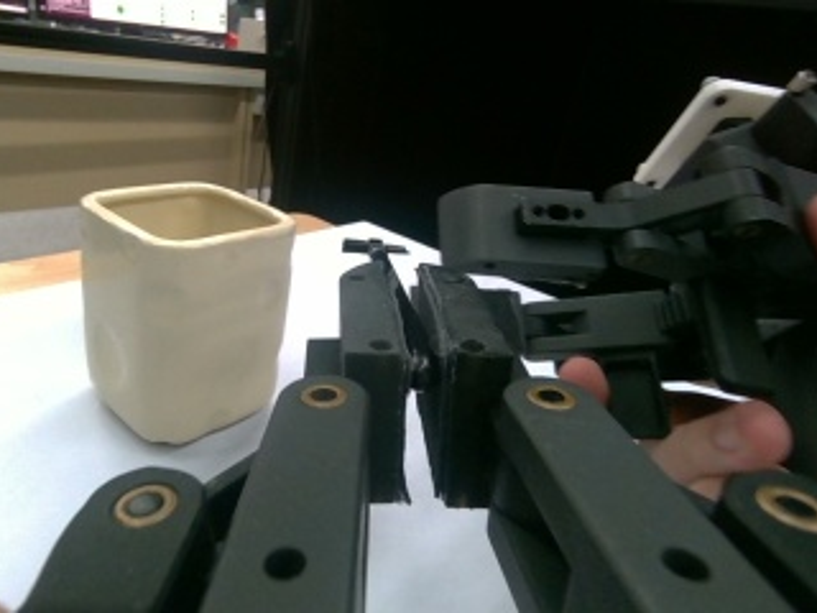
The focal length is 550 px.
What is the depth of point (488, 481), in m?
0.09
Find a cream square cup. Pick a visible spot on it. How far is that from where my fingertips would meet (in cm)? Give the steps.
Where the fingertips would meet: at (397, 338), depth ≈ 11.2 cm
Cream square cup: at (187, 246), depth ≈ 22.0 cm
Forward = object depth - fingertip depth = 22.0 - 11.2 = 10.8 cm
Right of the fingertips ≈ -7.3 cm
Down from the fingertips ≈ -3.0 cm
Straight-line distance = √(forward² + right² + down²) = √(10.8² + (-7.3)² + (-3.0)²) = 13.4 cm
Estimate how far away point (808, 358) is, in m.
0.16
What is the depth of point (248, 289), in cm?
25.2
